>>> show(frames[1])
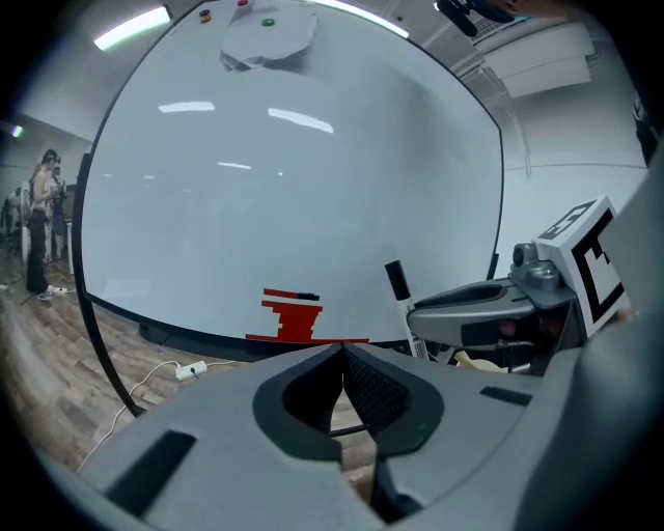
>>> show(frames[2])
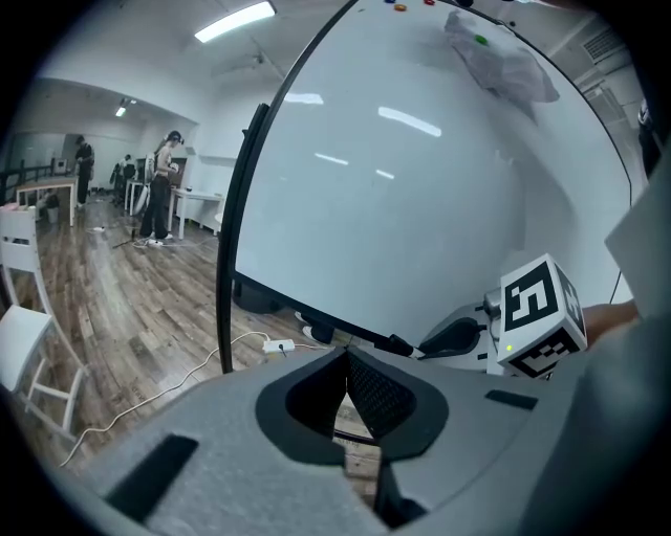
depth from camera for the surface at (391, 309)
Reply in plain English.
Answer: The camera is 24 centimeters from the surface at (391, 309).
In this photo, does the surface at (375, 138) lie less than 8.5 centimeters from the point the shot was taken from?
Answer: No
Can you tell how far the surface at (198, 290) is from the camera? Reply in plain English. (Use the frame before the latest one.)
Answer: Its depth is about 21 centimeters.
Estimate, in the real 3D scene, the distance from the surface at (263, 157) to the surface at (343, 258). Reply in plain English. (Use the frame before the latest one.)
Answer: Close to 21 centimeters.
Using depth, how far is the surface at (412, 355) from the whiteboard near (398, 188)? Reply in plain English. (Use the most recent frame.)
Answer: Around 24 centimeters.
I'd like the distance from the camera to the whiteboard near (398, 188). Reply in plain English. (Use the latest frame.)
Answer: About 20 centimeters from the camera.
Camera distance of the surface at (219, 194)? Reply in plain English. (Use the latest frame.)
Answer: 231 centimeters, roughly.
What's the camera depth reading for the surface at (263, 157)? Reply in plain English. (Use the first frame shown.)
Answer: About 20 centimeters.
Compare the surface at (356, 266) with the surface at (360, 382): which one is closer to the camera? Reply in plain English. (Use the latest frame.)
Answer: The surface at (360, 382) is closest.
